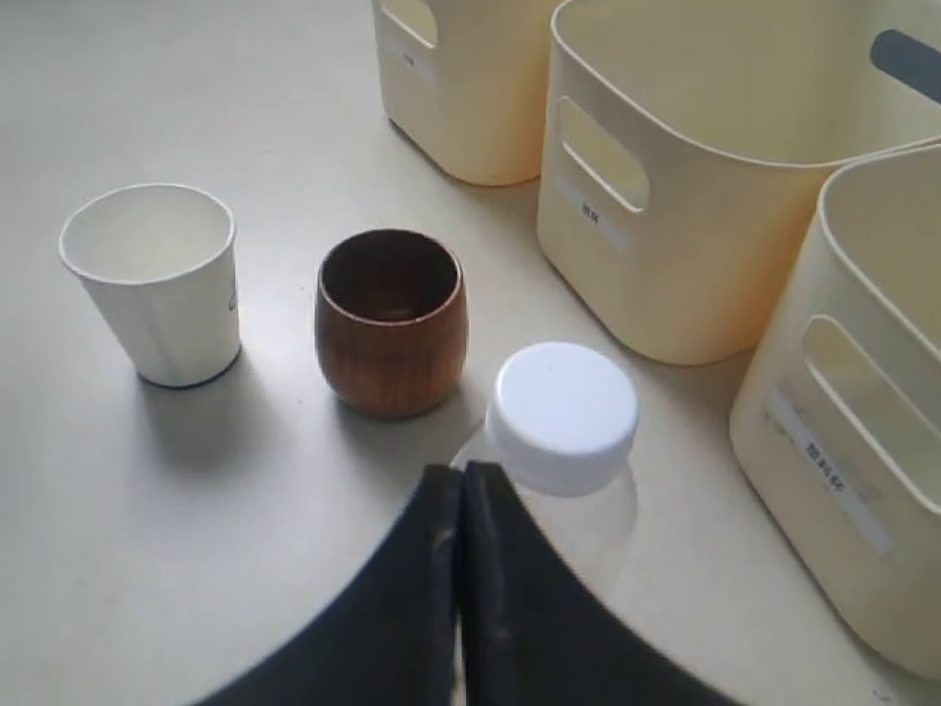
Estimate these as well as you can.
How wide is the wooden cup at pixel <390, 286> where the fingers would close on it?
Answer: A grasp on the wooden cup at pixel <390, 286> requires a jaw opening of about 2.8 inches.
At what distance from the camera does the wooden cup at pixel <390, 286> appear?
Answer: The camera sees the wooden cup at pixel <390, 286> at a depth of 14.5 inches.
